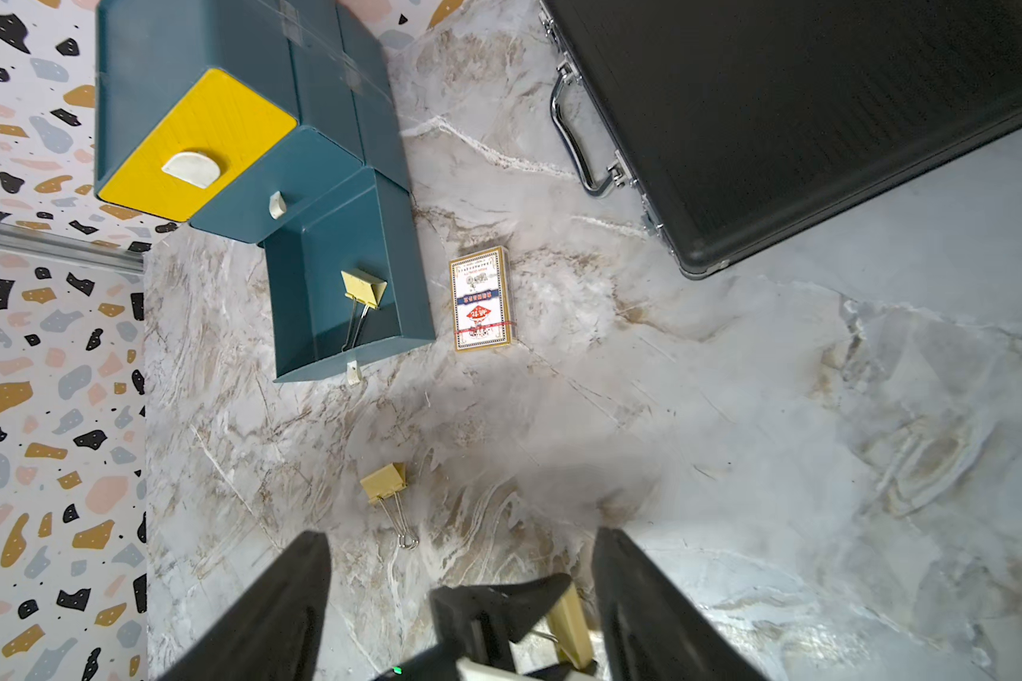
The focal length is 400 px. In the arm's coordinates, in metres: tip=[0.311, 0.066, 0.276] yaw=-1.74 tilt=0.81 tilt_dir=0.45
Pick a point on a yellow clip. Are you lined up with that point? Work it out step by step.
Yellow clip: at (362, 286)
Going straight down, the gripper lands at: (637, 442)
Gap right in the image ≈ -0.278 m
Gap up in the image ≈ 0.147 m
Image right, in the arm's axes = (cos(yaw), sin(yaw)) = (cos(-1.74), sin(-1.74)) = (-0.168, -0.986)
Image up, in the arm's axes = (-sin(yaw), cos(yaw)) = (0.986, -0.168)
Move = gap right × image right + gap up × image up = -0.278 × (-0.168, -0.986) + 0.147 × (0.986, -0.168) = (0.192, 0.249) m
Target = tip + move = (0.311, 0.066) + (0.192, 0.249) = (0.503, 0.315) m
Length of the move = √(0.192² + 0.249²) = 0.314 m
Lined up (within 0.02 m)? 0.314 ≥ 0.02, so no
